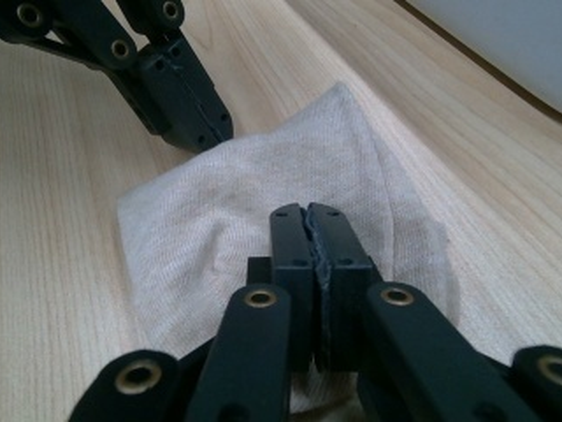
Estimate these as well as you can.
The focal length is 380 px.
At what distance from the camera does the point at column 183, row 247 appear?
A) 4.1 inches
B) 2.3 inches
A)
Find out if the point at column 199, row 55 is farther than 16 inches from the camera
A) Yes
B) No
B)
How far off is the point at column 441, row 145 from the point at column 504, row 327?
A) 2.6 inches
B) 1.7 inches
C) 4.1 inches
A)
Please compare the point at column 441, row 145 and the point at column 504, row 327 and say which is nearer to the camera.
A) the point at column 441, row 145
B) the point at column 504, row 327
B)
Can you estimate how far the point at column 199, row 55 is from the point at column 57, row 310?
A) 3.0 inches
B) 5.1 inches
B)
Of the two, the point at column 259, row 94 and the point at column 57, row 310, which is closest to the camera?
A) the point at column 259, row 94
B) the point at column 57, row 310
B)
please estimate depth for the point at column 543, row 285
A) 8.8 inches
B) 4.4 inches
B)
